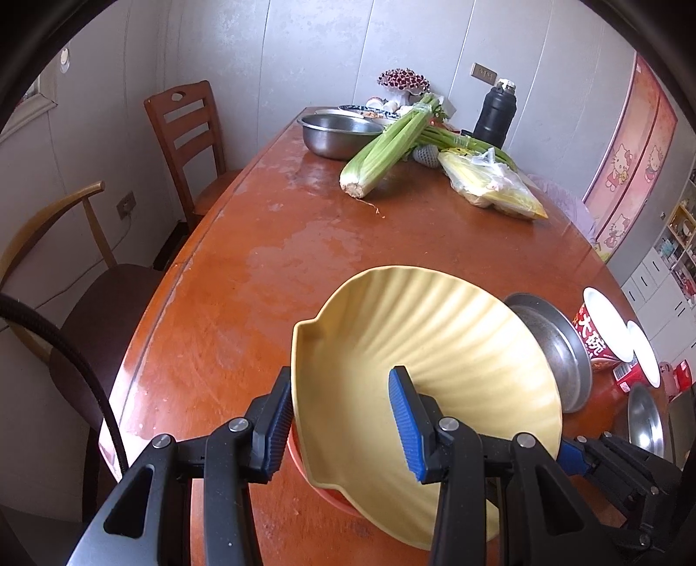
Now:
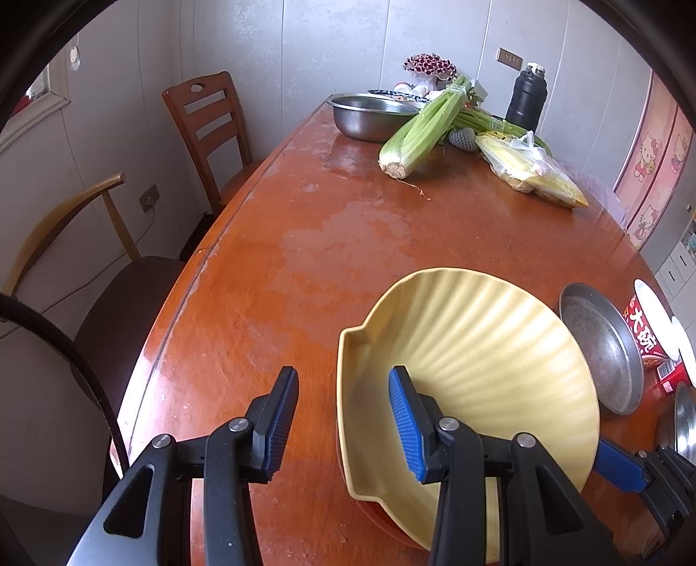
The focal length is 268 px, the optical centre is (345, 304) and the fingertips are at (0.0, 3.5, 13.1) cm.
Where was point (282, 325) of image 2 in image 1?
[245, 330]
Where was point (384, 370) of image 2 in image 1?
[341, 365]
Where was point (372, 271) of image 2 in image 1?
[323, 285]
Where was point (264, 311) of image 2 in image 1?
[230, 318]
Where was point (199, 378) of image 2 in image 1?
[175, 375]
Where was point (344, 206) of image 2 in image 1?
[304, 225]
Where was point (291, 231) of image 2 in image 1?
[256, 248]
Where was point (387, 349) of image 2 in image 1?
[341, 344]
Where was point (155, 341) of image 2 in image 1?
[137, 344]
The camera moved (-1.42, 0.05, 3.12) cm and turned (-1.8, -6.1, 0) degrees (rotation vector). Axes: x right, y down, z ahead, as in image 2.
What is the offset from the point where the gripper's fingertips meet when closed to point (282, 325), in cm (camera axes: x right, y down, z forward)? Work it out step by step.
Same point in image 1: (245, 330)
Lens distortion: small
Without the rotation = (245, 330) rotated by (1.8, 6.1, 0) degrees = (277, 321)
Shift in x = 277 - 282 = -5 px, too small to triangulate
Depth by eye ≈ 16.7 cm
Right of the camera = (x - centre x) * depth / focal length = (282 - 345) * 16.7 / 268 = -3.9 cm
Down from the camera = (y - centre y) * depth / focal length = (325 - 304) * 16.7 / 268 = 1.3 cm
Offset = (right, down, depth) - fingertips = (-3.9, 1.3, 16.7) - (0.0, 3.5, 13.1) = (-3.9, -2.2, 3.6) cm
Is that point where the fingertips would close? no
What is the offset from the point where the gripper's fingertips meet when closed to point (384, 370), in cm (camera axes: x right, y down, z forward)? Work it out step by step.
Same point in image 1: (341, 365)
Lens distortion: too large to triangulate
Depth by eye ≈ 13.9 cm
Right of the camera = (x - centre x) * depth / focal length = (384 - 345) * 13.9 / 268 = 2.0 cm
Down from the camera = (y - centre y) * depth / focal length = (370 - 304) * 13.9 / 268 = 3.4 cm
Offset = (right, down, depth) - fingertips = (2.0, 3.4, 13.9) - (0.0, 3.5, 13.1) = (2.0, -0.1, 0.8) cm
Is that point where the fingertips would close? maybe
